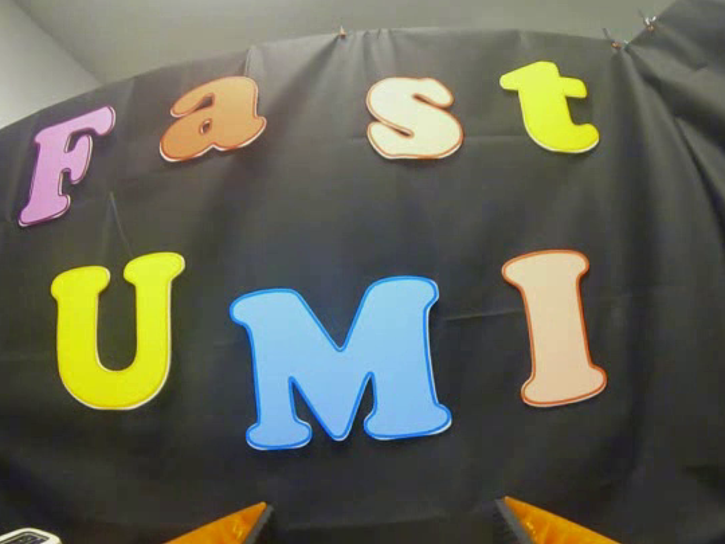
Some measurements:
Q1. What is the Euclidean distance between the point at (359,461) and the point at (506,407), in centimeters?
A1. roughly 26.3 cm

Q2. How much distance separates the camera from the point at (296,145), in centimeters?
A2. 79.0 cm or so.

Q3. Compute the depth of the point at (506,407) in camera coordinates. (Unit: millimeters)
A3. Roughly 641 mm.

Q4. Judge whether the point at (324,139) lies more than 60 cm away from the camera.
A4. Yes.

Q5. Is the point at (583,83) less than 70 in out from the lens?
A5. Yes.

